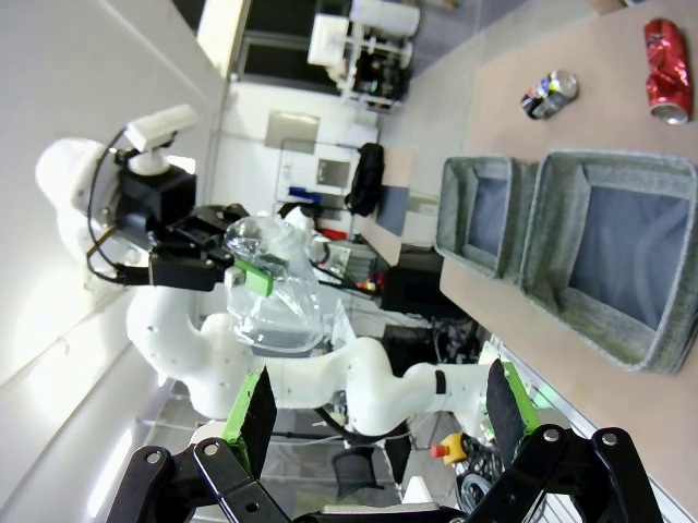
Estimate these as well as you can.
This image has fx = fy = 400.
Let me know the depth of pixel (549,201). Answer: 53.9 cm
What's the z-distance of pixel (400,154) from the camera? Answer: 204.7 cm
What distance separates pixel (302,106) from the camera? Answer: 541.3 cm
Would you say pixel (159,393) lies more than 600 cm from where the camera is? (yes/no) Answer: No
